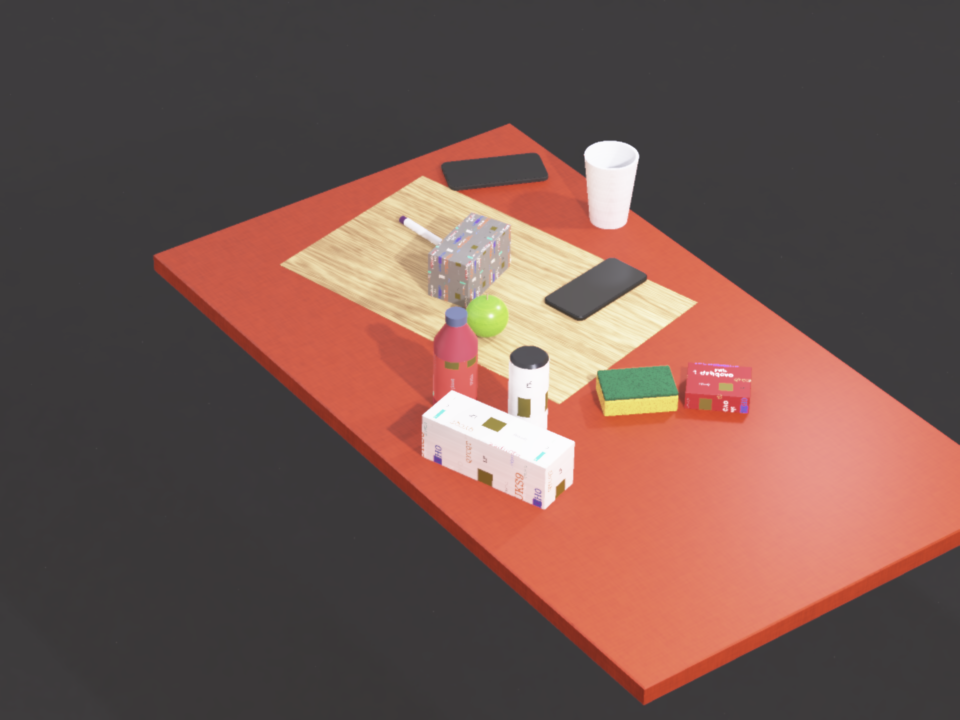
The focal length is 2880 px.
* **camera range to the phone at pixel (595, 289):** 4.19 meters
* **lens-to-spot at pixel (433, 261) distance:** 4.14 meters
* **the marker at pixel (420, 230) distance from lens:** 4.30 meters
* **the marker at pixel (420, 230) to the cup at pixel (610, 182) dist:** 0.29 meters
* **the cup at pixel (610, 182) z distance from camera:** 4.27 meters
* **the spot at pixel (943, 452) distance from viewpoint:** 3.90 meters
* **depth to the bottle at pixel (455, 357):** 3.89 meters
